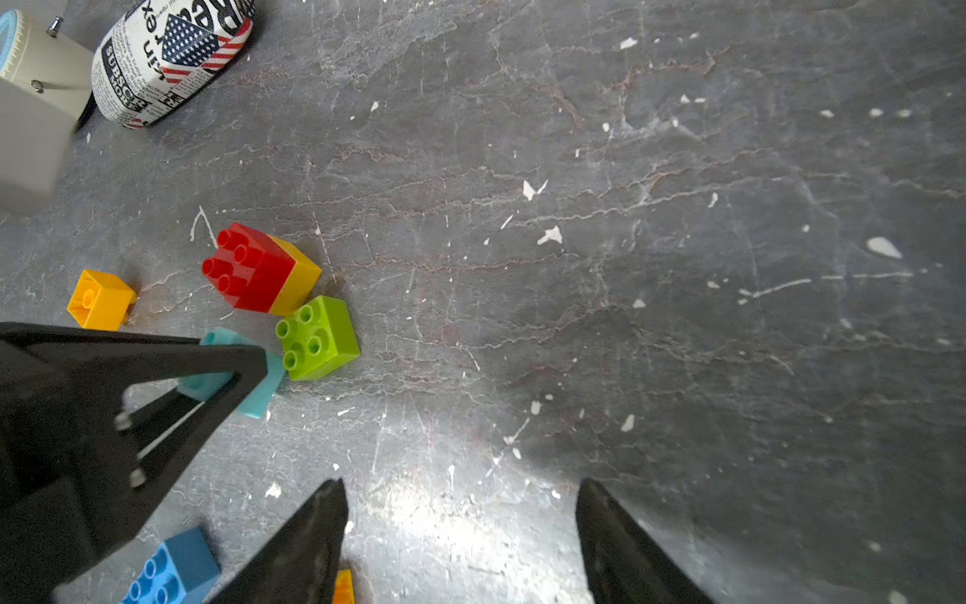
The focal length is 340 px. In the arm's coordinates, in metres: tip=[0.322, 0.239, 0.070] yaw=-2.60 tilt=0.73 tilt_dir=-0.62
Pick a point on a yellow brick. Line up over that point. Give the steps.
Yellow brick: pixel (102, 298)
Where the gripper would land: (512, 452)
Error right in the image ~ -0.286 m
Error up in the image ~ 0.078 m
Image right, in the arm's axes = (cos(yaw), sin(yaw)) = (cos(-2.60), sin(-2.60)) = (-0.857, -0.516)
Image up, in the arm's axes = (-sin(yaw), cos(yaw)) = (0.516, -0.857)
Move = error right * image right + error up * image up = -0.286 * (-0.857, -0.516) + 0.078 * (0.516, -0.857) = (0.285, 0.081) m
New position = tip + move = (0.322, 0.239) + (0.285, 0.081) = (0.607, 0.320) m
Length of the move = sqrt(0.285**2 + 0.081**2) = 0.296 m
Lined up before moving (within 0.02 m)? 0.296 >= 0.02, so no
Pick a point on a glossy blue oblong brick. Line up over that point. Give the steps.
Glossy blue oblong brick: pixel (196, 386)
Where the gripper would land: (512, 452)
Error right in the image ~ -0.134 m
Error up in the image ~ 0.024 m
Image right, in the arm's axes = (cos(yaw), sin(yaw)) = (cos(-2.60), sin(-2.60)) = (-0.857, -0.516)
Image up, in the arm's axes = (-sin(yaw), cos(yaw)) = (0.516, -0.857)
Move = error right * image right + error up * image up = -0.134 * (-0.857, -0.516) + 0.024 * (0.516, -0.857) = (0.127, 0.049) m
New position = tip + move = (0.322, 0.239) + (0.127, 0.049) = (0.449, 0.288) m
Length of the move = sqrt(0.127**2 + 0.049**2) = 0.136 m
Lined up before moving (within 0.02 m)? 0.136 >= 0.02, so no
